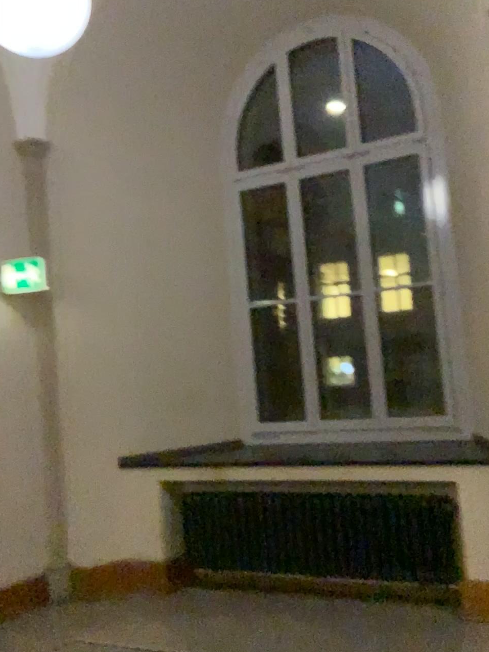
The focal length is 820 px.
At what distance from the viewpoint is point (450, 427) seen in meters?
4.99

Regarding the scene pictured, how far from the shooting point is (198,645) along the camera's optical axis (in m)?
4.39

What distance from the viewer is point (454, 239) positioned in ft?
16.1

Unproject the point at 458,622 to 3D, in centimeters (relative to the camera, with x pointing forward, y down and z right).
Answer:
(450, 160, 116)

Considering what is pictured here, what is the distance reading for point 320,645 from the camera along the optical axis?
4269 mm

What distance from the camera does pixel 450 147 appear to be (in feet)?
15.5

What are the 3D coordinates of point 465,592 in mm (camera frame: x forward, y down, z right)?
(4765, 1522, 1269)

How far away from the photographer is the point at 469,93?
4496mm

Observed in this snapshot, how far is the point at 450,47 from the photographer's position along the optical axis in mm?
4523

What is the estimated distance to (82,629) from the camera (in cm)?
478

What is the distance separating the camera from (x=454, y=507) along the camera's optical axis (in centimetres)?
486
